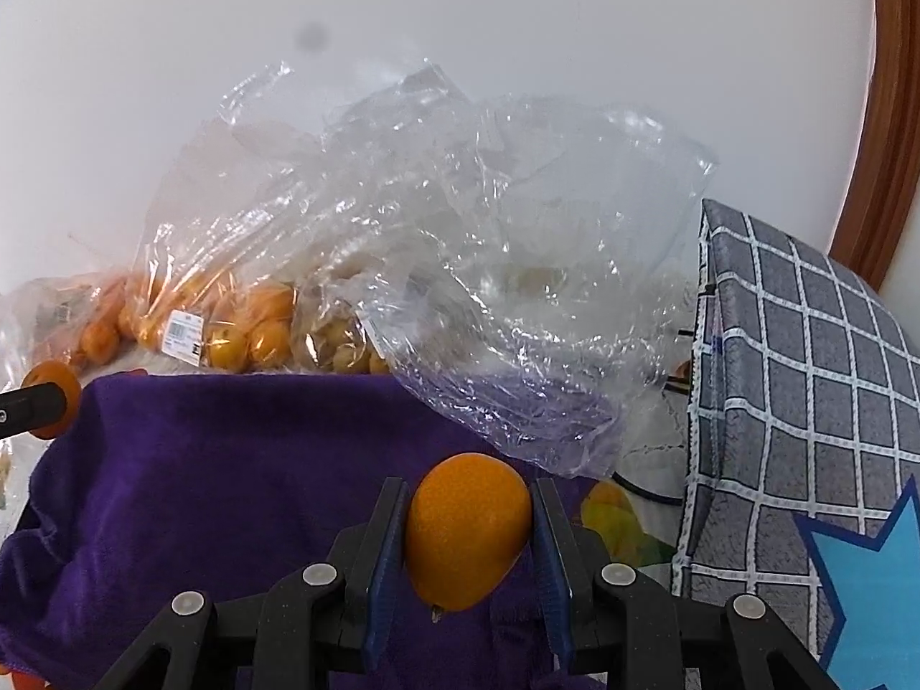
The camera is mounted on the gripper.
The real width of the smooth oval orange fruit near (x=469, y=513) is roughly 0.029 metres.
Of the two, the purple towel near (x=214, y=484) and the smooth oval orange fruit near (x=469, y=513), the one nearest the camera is the smooth oval orange fruit.
